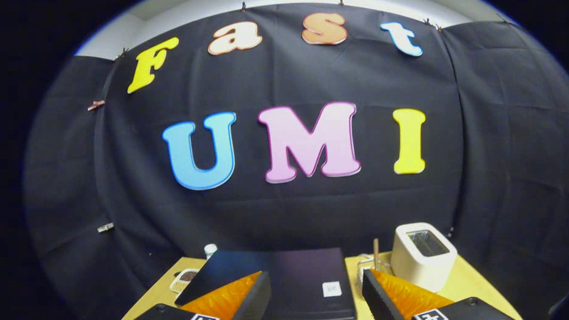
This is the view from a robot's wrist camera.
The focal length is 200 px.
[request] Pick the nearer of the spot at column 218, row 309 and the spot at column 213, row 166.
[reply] the spot at column 218, row 309
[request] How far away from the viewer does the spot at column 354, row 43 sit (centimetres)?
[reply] 76.2 centimeters
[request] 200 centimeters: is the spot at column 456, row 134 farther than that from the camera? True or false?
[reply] false
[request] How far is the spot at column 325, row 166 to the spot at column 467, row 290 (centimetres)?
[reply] 71.3 centimeters
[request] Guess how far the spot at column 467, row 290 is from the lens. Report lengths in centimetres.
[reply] 22.8 centimeters
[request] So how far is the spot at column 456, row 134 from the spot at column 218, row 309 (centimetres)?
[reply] 117.9 centimeters
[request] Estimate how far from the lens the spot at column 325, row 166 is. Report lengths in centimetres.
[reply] 79.0 centimeters
